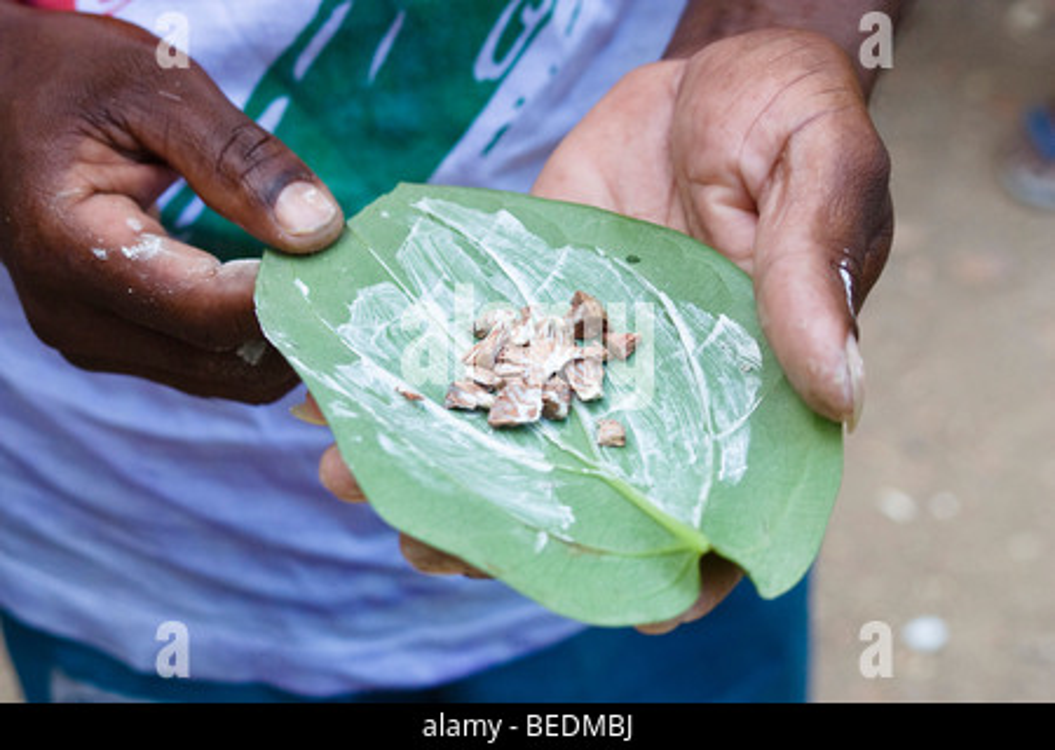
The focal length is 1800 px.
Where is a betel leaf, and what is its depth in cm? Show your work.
Location: (559, 472)
Edge pixels: (268, 256), (821, 533)
Size in pixels = √((821 - 268)² + (533 - 256)²) = 618 px
Real size ≈ 13.3 cm
Depth = focal length × real size / size in pixels = 1800 × 13.3 / 618 = 38.7 cm
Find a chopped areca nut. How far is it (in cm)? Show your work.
Location: (540, 364)
Edge pixels: (448, 390), (638, 338)
Size in pixels = √((638 - 448)² + (390 - 338)²) = 197 px
Real size ≈ 4.4 cm
Depth = focal length × real size / size in pixels = 1800 × 4.4 / 197 = 40.2 cm
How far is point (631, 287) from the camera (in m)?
0.418
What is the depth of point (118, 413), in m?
0.452
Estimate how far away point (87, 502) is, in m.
0.464
